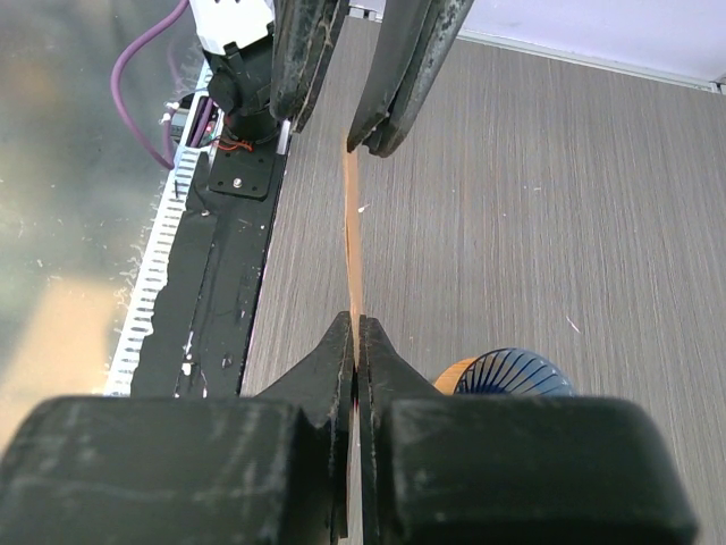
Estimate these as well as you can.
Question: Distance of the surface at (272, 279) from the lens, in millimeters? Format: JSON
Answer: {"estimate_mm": 501}

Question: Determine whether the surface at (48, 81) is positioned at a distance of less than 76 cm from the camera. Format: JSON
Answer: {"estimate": true}

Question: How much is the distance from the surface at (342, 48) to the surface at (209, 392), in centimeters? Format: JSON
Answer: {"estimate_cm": 49.2}

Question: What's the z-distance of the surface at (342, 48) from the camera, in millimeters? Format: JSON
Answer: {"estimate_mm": 629}

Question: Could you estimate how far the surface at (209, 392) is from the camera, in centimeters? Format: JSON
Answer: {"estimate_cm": 45.1}

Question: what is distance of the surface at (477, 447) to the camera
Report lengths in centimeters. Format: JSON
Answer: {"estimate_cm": 3.2}

